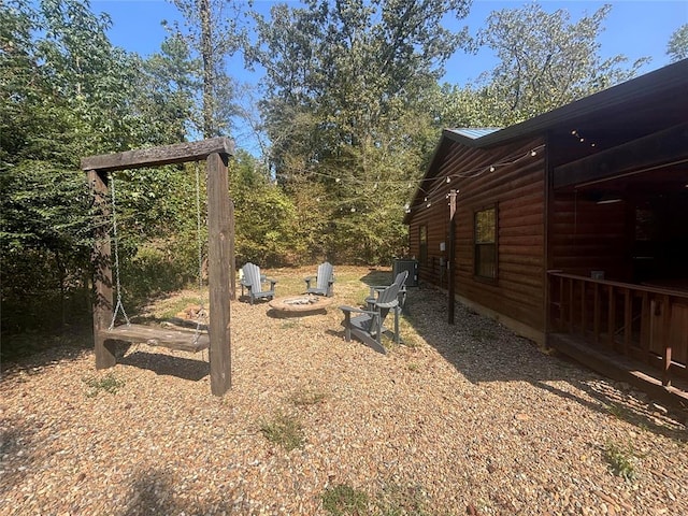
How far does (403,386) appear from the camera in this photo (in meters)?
3.36

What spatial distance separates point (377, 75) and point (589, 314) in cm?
1774

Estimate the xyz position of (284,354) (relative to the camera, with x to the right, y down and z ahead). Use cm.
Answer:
(-80, 129, 432)

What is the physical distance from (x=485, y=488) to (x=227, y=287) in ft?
8.38

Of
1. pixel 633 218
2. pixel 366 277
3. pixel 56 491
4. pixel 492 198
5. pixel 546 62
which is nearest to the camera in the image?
pixel 56 491

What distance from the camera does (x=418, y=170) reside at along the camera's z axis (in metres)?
17.2

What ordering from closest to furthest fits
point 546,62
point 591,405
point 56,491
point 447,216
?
1. point 56,491
2. point 591,405
3. point 447,216
4. point 546,62

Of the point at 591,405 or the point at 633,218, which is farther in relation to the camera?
the point at 633,218

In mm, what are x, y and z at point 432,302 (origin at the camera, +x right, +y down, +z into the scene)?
(2212, 1113, 8031)

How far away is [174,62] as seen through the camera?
16547mm

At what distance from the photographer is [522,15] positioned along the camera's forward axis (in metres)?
18.3

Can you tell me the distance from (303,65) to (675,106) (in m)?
21.1

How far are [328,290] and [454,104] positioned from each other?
16.1 metres

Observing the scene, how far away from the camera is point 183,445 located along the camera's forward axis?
2.38 meters

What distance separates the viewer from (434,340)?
5.01 m

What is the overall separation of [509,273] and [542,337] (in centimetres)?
135

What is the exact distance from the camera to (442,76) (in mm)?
20375

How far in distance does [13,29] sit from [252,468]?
617 cm

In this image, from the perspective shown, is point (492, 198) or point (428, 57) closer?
point (492, 198)

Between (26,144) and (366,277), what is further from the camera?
(366,277)

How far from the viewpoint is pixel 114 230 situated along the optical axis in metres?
3.65

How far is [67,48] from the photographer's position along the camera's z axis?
23.7 feet

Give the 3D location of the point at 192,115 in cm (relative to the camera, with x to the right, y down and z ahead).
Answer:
(-370, -349, 789)
